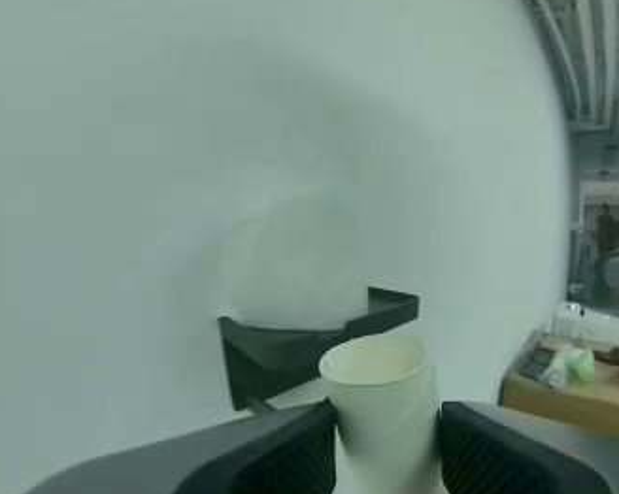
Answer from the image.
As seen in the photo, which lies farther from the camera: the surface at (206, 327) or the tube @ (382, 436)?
the surface at (206, 327)

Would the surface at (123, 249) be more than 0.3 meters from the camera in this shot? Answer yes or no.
no

